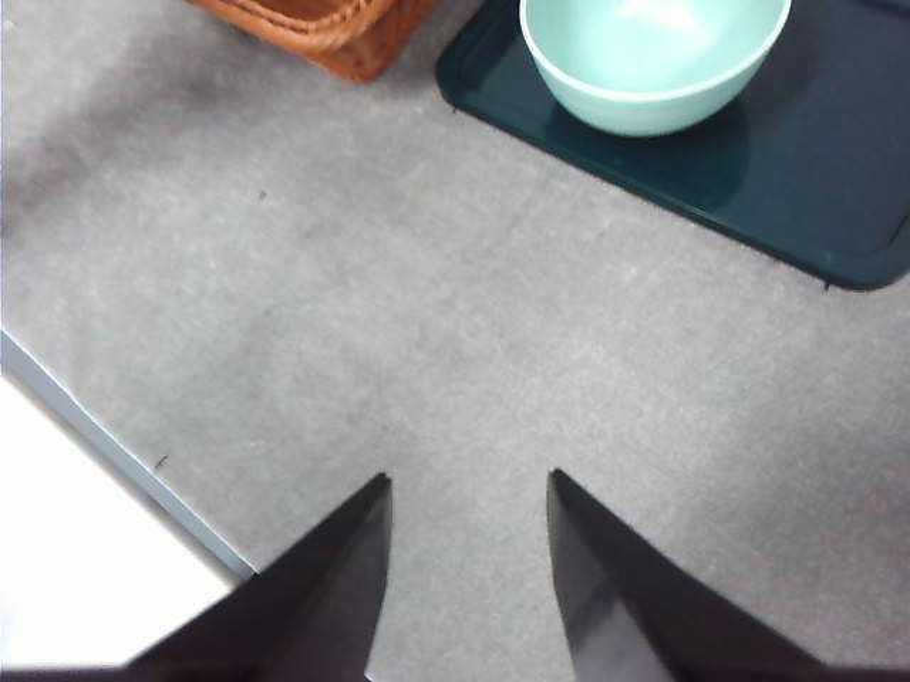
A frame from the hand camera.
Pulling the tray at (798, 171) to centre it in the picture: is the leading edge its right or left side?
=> left
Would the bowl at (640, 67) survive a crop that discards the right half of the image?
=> no
